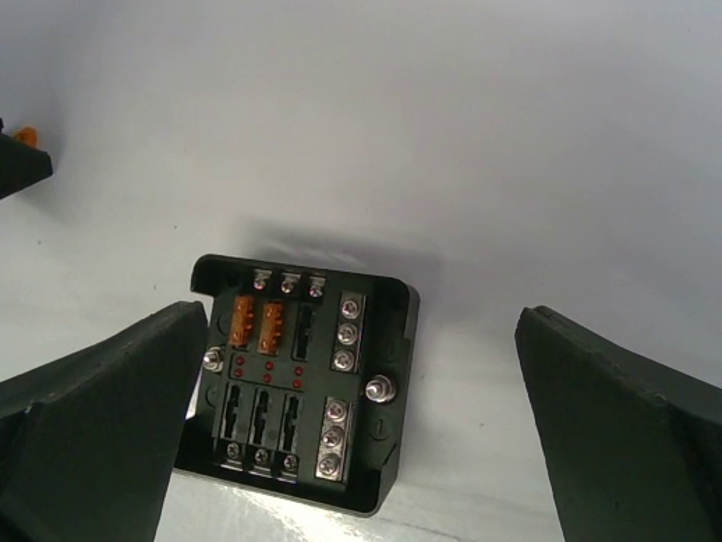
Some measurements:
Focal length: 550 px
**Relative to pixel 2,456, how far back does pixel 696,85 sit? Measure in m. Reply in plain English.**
by 0.141 m

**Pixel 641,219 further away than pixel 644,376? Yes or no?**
Yes.

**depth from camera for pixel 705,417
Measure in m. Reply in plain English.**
The depth is 0.074 m.

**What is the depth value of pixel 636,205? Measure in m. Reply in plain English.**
Looks like 0.211 m.

